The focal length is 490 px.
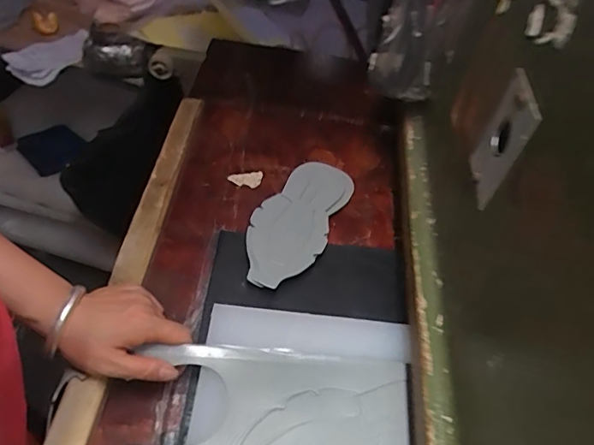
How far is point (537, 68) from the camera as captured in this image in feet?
1.07

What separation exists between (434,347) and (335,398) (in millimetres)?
98

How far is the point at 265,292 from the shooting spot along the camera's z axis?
50.8 cm

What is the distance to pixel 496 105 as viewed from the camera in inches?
15.13

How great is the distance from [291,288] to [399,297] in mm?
123

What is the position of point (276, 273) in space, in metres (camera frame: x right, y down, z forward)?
(-0.022, 0.054, 0.522)

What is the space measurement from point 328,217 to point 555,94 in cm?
32.2

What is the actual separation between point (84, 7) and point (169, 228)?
85.9 cm

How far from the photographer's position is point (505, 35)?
397mm

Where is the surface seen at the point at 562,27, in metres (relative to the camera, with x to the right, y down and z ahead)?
(0.163, -0.120, 0.301)

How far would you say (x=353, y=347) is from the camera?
46.8 centimetres

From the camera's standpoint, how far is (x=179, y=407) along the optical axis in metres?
0.44

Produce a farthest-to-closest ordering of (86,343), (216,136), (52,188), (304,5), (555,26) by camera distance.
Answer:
(52,188), (304,5), (216,136), (86,343), (555,26)

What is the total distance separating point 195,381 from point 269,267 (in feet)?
0.47

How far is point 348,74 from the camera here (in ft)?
2.77

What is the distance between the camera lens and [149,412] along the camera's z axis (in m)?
0.43

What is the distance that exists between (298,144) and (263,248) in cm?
20.9

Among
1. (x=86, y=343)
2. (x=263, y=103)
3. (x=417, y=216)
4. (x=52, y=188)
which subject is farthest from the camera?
(x=52, y=188)

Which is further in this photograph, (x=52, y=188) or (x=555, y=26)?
(x=52, y=188)

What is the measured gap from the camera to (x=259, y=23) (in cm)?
120.5

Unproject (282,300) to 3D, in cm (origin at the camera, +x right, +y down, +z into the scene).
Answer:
(-1.5, 7.9, 49.5)

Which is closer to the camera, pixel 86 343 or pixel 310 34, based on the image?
pixel 86 343
